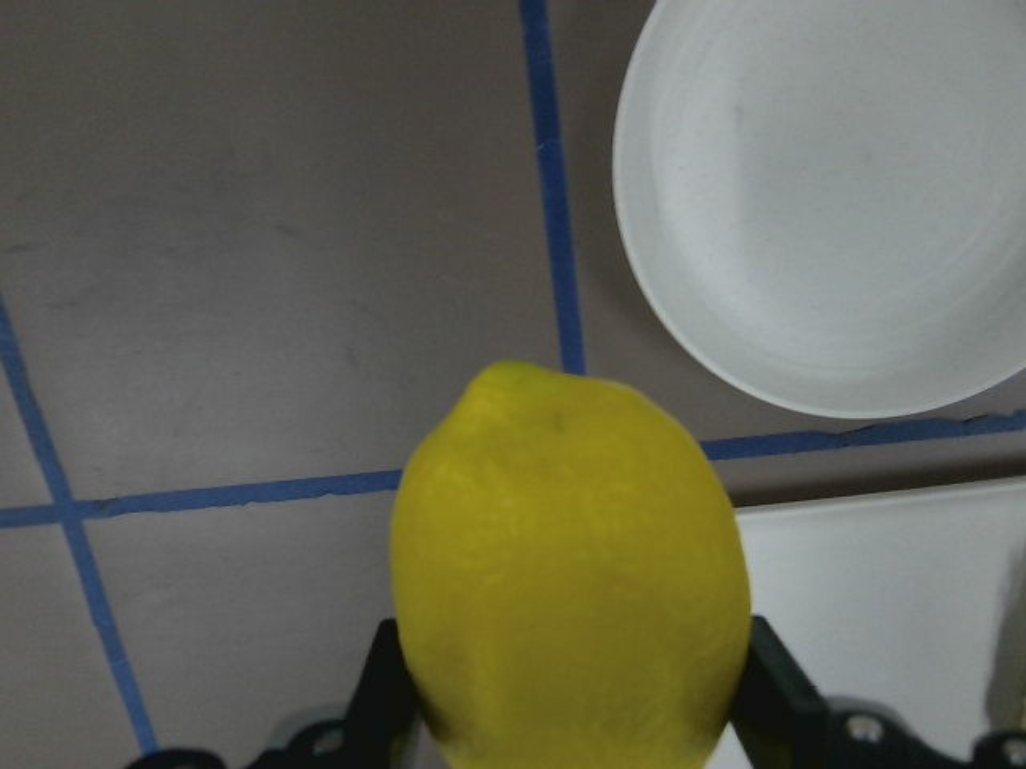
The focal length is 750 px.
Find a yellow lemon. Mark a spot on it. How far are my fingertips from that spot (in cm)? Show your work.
Where the fingertips would meet: at (571, 652), depth ~ 16.0 cm
Yellow lemon: at (571, 577), depth ~ 12.0 cm
Ahead = object depth - fingertip depth = 12.0 - 16.0 = -4.0 cm
Right of the fingertips ~ -0.3 cm
Down from the fingertips ~ -2.6 cm
Total distance = sqrt(ahead**2 + right**2 + down**2) = sqrt((-4.0)**2 + (-0.3)**2 + (-2.6)**2) = 4.8 cm
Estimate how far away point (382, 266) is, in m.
0.303
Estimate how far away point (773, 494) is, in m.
0.334
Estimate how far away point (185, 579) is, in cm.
35.3
